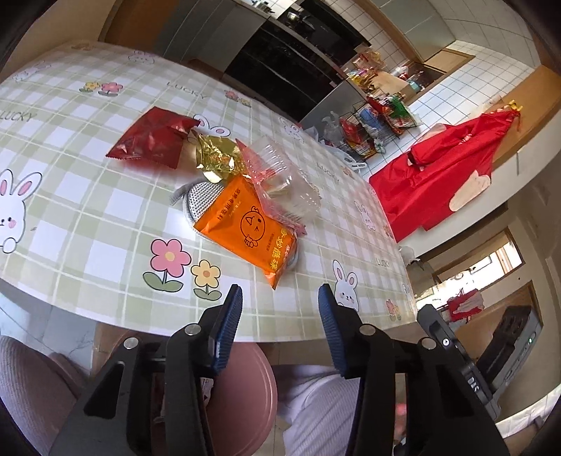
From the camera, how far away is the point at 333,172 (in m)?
0.61

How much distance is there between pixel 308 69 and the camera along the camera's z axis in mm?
1553

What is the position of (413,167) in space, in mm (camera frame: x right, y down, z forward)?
(682, -332, 900)

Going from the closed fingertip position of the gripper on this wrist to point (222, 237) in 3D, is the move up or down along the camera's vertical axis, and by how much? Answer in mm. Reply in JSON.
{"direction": "up", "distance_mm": 31}

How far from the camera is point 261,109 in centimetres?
51.6

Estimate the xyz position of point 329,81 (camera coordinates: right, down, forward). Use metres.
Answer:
(0.470, -1.425, 1.620)

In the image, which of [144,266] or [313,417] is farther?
[313,417]

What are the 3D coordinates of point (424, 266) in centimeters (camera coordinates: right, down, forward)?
(272.0, 63.0, 335.0)

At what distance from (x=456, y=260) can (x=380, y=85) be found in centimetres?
372.2

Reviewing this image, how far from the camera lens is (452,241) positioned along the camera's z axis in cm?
302.6

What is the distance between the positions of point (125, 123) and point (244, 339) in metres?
0.31

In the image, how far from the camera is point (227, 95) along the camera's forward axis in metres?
0.44

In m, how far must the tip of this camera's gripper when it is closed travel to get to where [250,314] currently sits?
0.10

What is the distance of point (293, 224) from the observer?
0.984ft

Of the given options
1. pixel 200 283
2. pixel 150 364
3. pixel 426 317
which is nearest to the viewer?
pixel 150 364

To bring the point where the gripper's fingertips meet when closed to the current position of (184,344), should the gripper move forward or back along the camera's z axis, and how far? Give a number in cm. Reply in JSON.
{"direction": "back", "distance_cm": 6.4}

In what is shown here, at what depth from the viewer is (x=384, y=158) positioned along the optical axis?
1.46m

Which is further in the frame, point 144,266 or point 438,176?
point 438,176

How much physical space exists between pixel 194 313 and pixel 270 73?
2.12 meters

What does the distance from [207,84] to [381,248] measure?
63.8 centimetres

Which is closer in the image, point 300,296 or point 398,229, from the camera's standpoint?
point 300,296

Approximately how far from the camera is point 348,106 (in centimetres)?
174.5

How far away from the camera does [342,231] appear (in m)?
0.45

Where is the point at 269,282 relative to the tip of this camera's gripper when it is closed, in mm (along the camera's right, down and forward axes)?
(-11, 24, 121)

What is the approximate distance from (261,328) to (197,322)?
71mm

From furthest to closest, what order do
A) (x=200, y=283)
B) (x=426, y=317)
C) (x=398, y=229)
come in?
(x=398, y=229) > (x=200, y=283) > (x=426, y=317)

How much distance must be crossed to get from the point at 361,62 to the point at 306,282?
2.61 metres
